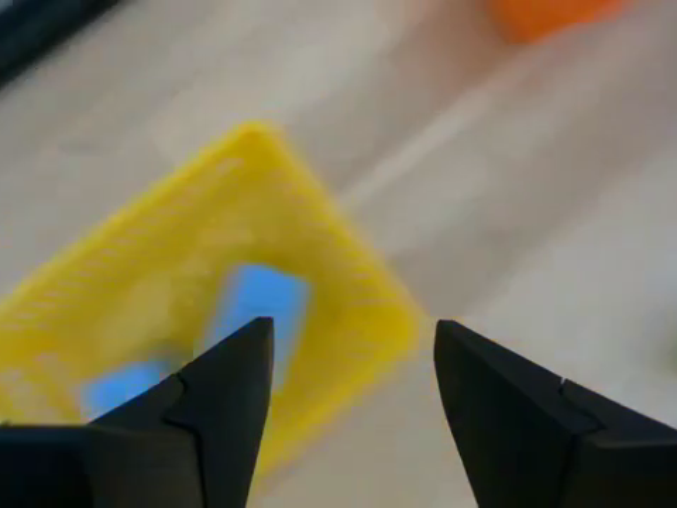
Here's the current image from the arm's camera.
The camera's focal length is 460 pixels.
Query: The spot at (19, 85) or the spot at (628, 400): which one is farther away from the camera?
Result: the spot at (628, 400)
Query: Estimate the real-world distance between the spot at (428, 460) and the spot at (216, 164). Give it in millimetres.
Result: Close to 191 mm.
Query: The spot at (229, 186) is less than 93 mm from camera, true?
Result: No
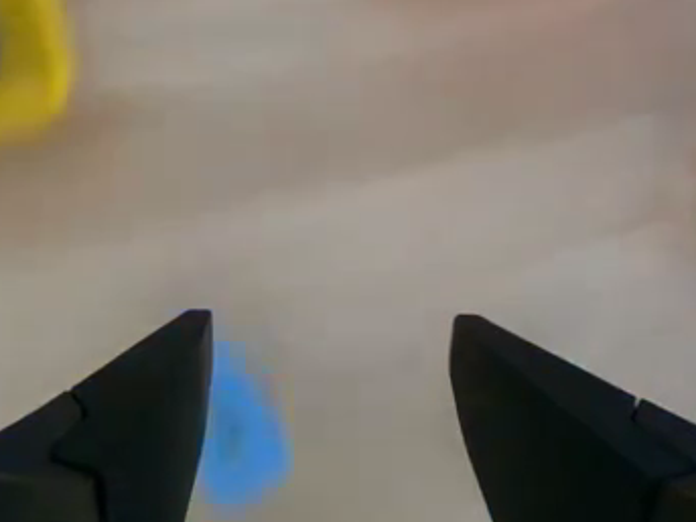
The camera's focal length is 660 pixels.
Query: The spot at (398, 157) or the spot at (27, 431): which one is farther away from the camera?
Result: the spot at (398, 157)
Query: Estimate the real-world distance between the spot at (488, 122) and the spot at (311, 415). Give it in millimetres.
Result: Close to 140 mm.
Query: The spot at (526, 131) is less than 200 mm from camera, true?
Result: No
